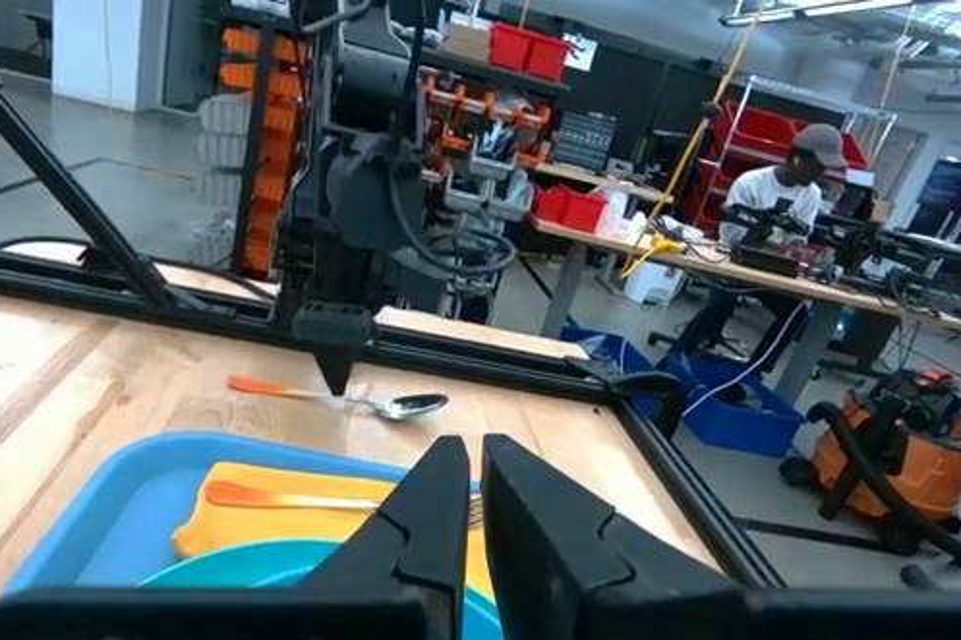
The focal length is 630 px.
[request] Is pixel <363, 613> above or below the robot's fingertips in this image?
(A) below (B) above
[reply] (A) below
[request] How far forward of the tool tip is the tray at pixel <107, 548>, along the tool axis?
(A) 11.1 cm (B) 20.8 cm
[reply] (B) 20.8 cm
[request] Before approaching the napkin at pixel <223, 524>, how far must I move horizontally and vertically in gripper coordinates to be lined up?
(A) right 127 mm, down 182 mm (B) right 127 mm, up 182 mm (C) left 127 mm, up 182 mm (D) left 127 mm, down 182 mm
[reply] (D) left 127 mm, down 182 mm
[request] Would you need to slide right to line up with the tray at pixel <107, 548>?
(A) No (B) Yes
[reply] (A) No
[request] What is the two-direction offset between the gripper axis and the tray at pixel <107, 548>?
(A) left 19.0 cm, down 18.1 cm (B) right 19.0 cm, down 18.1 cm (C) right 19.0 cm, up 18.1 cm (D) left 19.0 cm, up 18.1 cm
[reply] (A) left 19.0 cm, down 18.1 cm
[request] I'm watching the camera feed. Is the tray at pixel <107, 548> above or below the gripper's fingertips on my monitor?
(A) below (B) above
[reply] (A) below
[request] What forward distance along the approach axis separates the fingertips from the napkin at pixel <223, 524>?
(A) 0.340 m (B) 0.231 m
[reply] (B) 0.231 m
